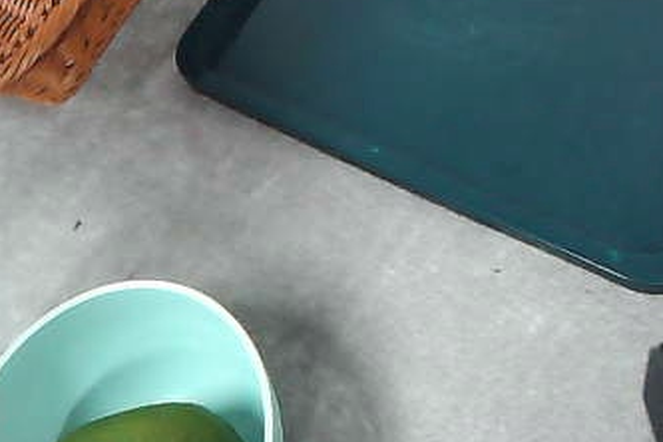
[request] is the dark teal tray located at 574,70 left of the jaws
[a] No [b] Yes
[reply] a
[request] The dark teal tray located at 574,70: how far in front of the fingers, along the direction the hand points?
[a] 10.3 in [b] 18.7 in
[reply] a
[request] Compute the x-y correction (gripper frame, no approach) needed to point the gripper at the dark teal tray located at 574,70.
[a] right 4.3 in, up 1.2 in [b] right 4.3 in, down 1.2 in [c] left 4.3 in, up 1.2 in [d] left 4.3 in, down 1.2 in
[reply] b
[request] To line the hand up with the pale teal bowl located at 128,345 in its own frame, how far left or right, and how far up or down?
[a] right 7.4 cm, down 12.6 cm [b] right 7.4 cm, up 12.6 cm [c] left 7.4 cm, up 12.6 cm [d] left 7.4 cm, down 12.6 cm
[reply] d
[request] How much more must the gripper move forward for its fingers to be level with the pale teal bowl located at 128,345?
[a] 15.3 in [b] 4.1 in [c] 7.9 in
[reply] c
